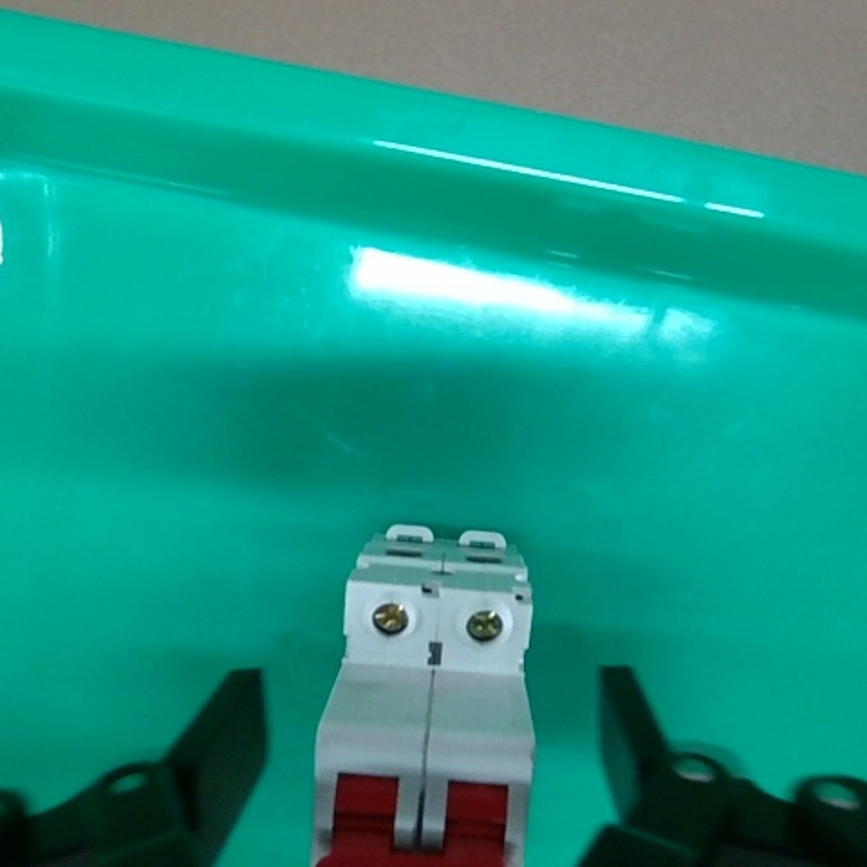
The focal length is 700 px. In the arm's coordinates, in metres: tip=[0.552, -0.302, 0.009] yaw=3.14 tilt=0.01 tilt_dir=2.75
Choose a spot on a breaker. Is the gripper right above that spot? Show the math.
Breaker: at (427, 723)
Where the gripper would land: (431, 690)
Gap right in the picture ≈ 0.002 m
Gap up in the picture ≈ 0.016 m, after correcting for the viewing angle (in raw pixels, the point is below the landing spot)
Picture right, in the arm's axes = (cos(yaw), sin(yaw)) = (cos(3.14), sin(3.14)) = (-1.000, 0.002)
Picture up, in the arm's axes = (-sin(yaw), cos(yaw)) = (-0.002, -1.000)
Move = gap right × picture right + gap up × picture up = 0.002 × (-1.000, 0.002) + 0.016 × (-0.002, -1.000) = (-0.002, -0.016) m
Goal = tip + move = (0.552, -0.302) + (-0.002, -0.016) = (0.550, -0.318) m
Length of the move = √((-0.002)² + (-0.016)²) = 0.016 m
Lined up (within 0.02 m)? 0.016 < 0.02, so yes
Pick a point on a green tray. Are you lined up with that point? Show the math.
Green tray: at (239, 315)
Where the gripper would land: (431, 690)
Gap right in the picture ≈ -0.044 m
Gap up in the picture ≈ 0.088 m
Picture right, in the arm's axes = (cos(yaw), sin(yaw)) = (cos(3.14), sin(3.14)) = (-1.000, 0.002)
Picture up, in the arm's axes = (-sin(yaw), cos(yaw)) = (-0.002, -1.000)
Move = gap right × picture right + gap up × picture up = -0.044 × (-1.000, 0.002) + 0.088 × (-0.002, -1.000) = (0.044, -0.088) m
Goal = tip + move = (0.552, -0.302) + (0.044, -0.088) = (0.596, -0.390) m
Length of the move = √(0.044² + (-0.088)²) = 0.098 m
Lined up (within 0.02 m)? 0.098 ≥ 0.02, so no
